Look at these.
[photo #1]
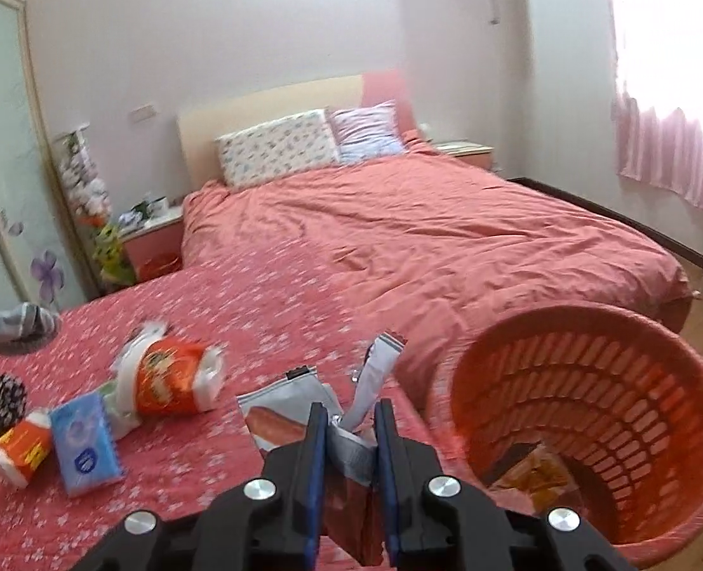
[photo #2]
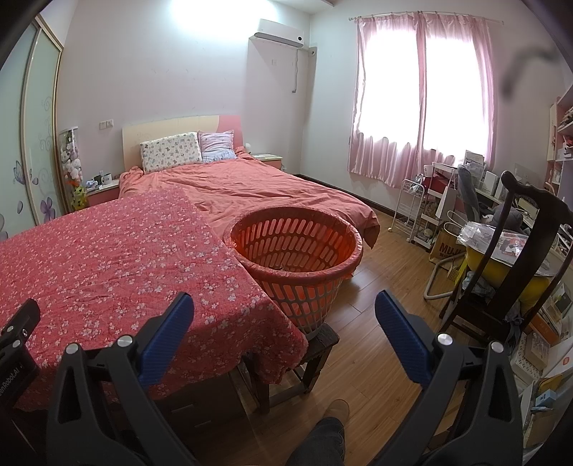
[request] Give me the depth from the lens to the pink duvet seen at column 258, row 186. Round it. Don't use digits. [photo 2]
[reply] five feet
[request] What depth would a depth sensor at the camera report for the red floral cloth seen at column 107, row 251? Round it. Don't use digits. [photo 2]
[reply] one foot
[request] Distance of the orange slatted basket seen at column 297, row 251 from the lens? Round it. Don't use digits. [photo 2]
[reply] two feet
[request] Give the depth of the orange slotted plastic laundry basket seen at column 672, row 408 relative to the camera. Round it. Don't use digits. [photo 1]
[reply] one foot
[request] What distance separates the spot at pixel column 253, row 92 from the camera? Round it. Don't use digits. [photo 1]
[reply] seven feet
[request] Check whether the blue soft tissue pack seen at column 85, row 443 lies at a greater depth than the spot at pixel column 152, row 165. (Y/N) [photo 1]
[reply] N
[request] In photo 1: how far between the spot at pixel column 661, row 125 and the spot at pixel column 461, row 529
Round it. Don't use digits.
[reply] nine feet
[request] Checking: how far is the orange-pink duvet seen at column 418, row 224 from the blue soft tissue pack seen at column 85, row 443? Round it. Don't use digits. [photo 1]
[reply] four feet
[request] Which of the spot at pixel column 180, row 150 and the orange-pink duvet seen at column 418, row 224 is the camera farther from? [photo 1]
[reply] the spot at pixel column 180, row 150
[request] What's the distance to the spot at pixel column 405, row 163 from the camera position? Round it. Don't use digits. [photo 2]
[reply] seven feet
